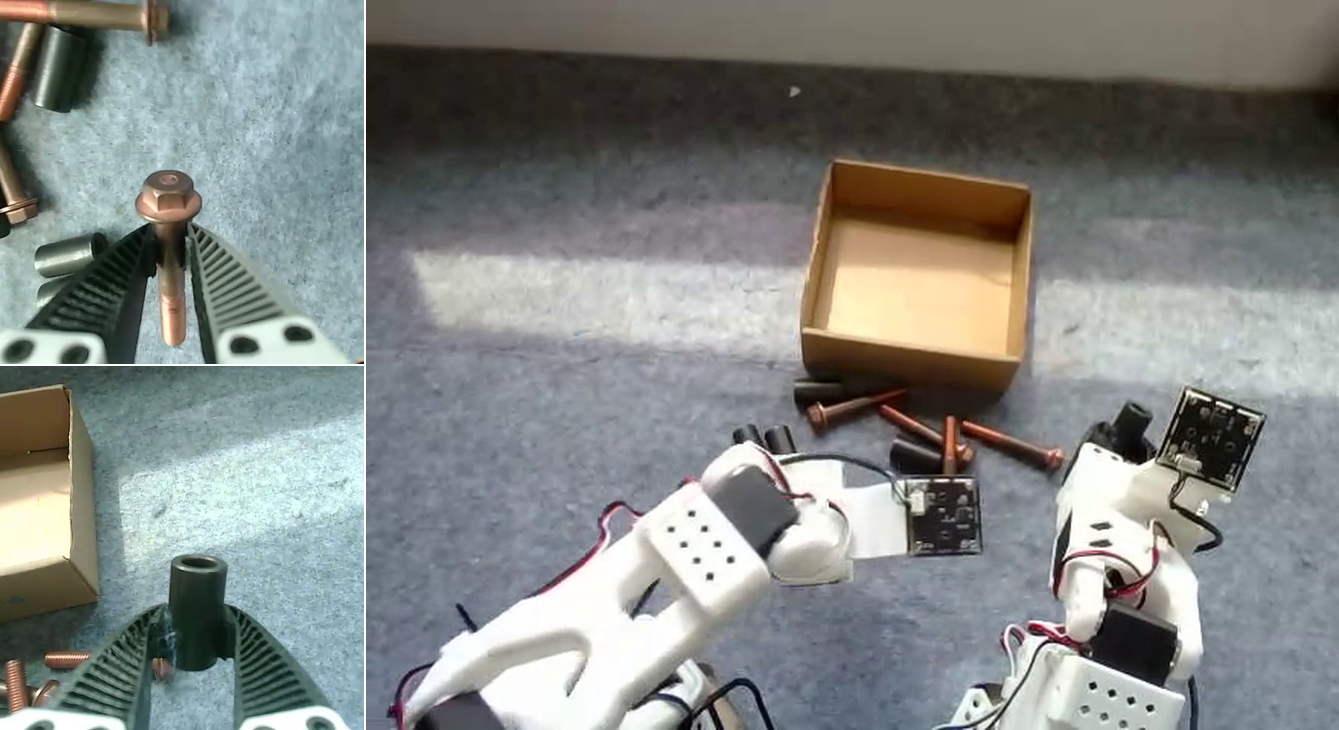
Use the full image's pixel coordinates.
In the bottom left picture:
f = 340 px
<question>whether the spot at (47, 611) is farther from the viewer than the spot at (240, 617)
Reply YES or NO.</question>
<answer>YES</answer>
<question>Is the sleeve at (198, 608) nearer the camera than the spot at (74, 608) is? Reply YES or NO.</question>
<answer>YES</answer>
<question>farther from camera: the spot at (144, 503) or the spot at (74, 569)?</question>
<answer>the spot at (144, 503)</answer>
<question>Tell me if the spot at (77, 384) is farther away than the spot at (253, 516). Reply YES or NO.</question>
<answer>YES</answer>
